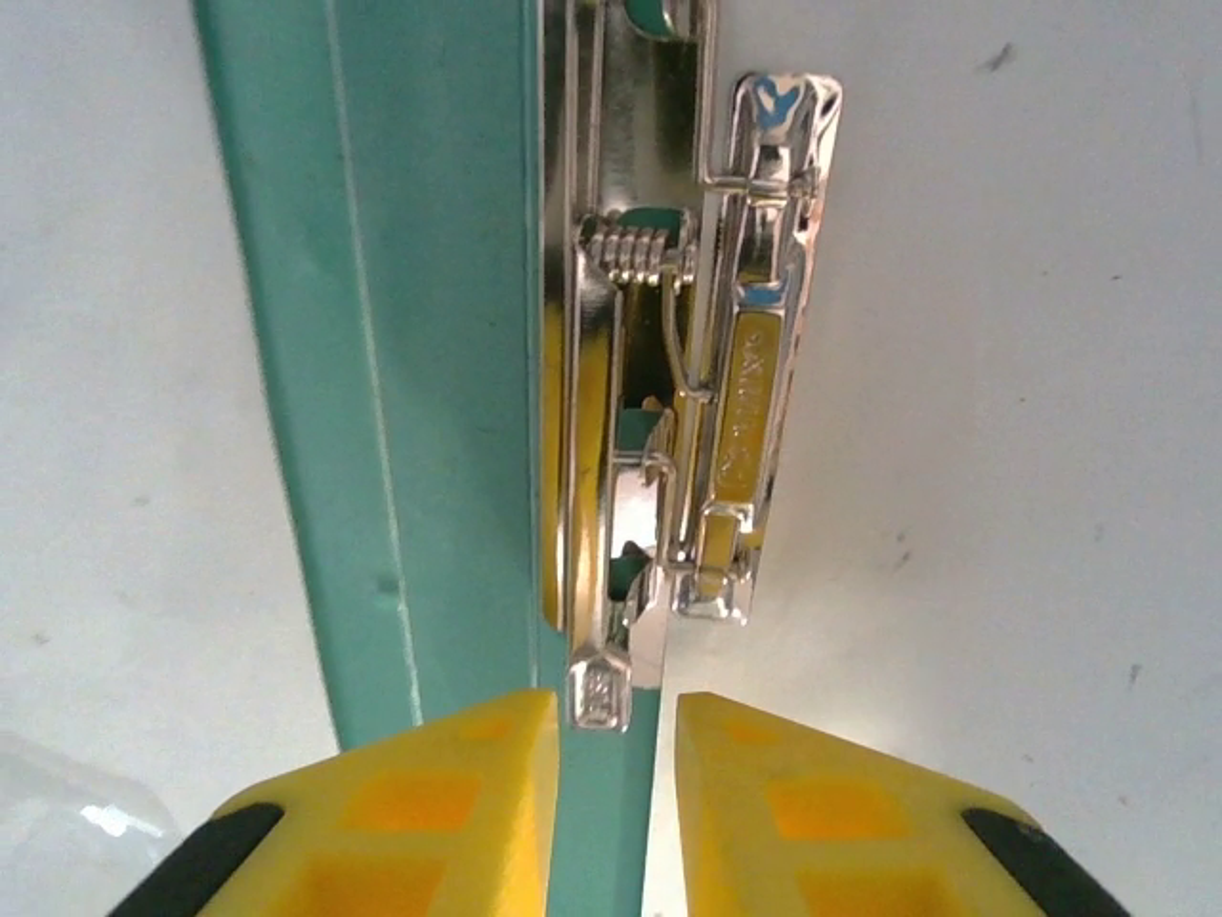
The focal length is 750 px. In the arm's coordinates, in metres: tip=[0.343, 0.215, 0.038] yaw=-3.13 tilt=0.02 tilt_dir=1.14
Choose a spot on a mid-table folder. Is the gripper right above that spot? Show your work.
Mid-table folder: at (382, 383)
Where the gripper would land: (618, 707)
Offset right in the picture: about -0.029 m
Offset up in the picture: about 0.039 m
Picture right, in the arm's axes = (cos(yaw), sin(yaw)) = (cos(-3.13), sin(-3.13)) = (-1.000, -0.012)
Picture up, in the arm's axes = (-sin(yaw), cos(yaw)) = (0.012, -1.000)
Move = offset right * picture right + offset up * picture up = -0.029 * (-1.000, -0.012) + 0.039 * (0.012, -1.000) = (0.029, -0.039) m
Goal = tip + move = (0.343, 0.215) + (0.029, -0.039) = (0.372, 0.176) m
Length of the move = sqrt(0.029^2 + (-0.039)^2) = 0.049 m
Lined up (within 0.02 m)? 0.049 >= 0.02, so no
